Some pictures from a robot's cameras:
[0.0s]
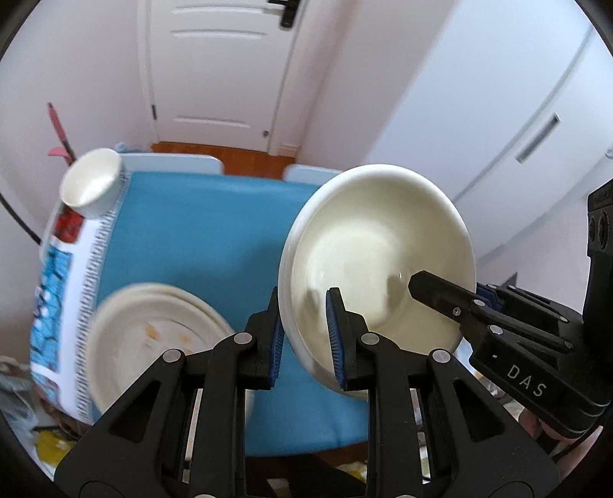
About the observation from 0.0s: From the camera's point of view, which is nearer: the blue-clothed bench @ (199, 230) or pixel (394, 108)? the blue-clothed bench @ (199, 230)
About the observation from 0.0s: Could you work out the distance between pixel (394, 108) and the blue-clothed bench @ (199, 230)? about 41.4 cm
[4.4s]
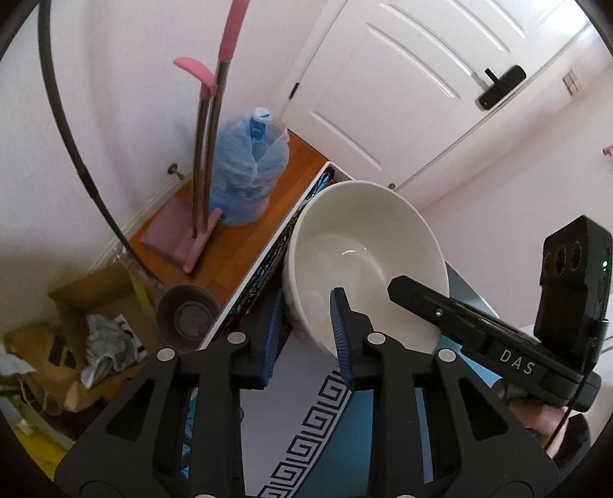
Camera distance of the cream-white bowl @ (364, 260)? about 16.2 cm
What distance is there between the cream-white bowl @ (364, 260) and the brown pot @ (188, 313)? about 77.8 cm
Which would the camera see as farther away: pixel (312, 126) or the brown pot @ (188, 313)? pixel (312, 126)
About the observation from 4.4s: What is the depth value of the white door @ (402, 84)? about 77.1 cm
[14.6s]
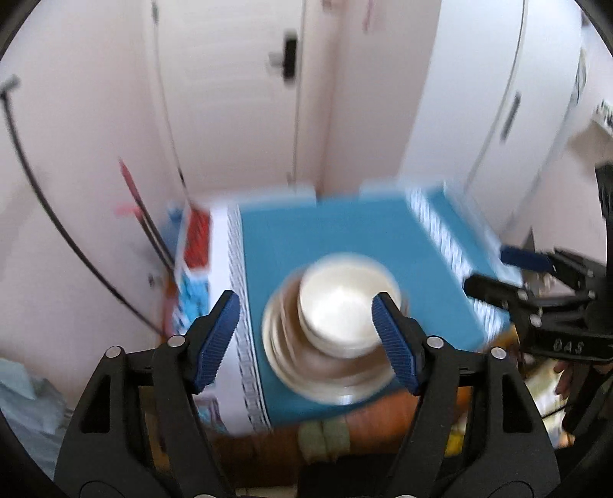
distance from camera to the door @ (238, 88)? about 104.0 cm
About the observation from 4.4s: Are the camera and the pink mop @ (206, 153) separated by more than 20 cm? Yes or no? yes
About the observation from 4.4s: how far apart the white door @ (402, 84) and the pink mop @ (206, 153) about 86.1 cm
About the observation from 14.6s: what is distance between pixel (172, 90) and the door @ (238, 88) about 37.8 cm
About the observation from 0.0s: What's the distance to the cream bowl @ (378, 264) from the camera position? about 15.1 cm
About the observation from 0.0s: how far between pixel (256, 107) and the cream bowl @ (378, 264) about 126.5 cm
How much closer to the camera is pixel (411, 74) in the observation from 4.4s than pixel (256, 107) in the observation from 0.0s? 40.9 cm
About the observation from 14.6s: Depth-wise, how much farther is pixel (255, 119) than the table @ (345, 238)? about 73.2 cm
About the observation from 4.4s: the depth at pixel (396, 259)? about 15.7 cm
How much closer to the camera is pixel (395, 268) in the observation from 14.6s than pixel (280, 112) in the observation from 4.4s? 72.9 cm
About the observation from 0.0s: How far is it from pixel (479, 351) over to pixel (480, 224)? about 87.8 cm
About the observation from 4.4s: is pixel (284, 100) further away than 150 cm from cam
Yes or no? no
